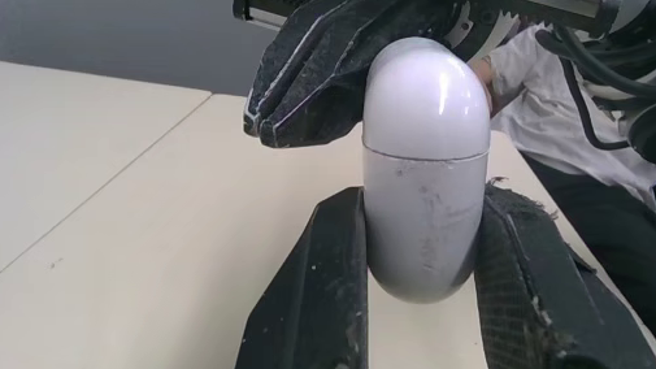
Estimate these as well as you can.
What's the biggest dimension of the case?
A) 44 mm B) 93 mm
A
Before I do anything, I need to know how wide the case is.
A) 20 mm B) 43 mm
A
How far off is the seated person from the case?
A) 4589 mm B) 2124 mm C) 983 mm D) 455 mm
C
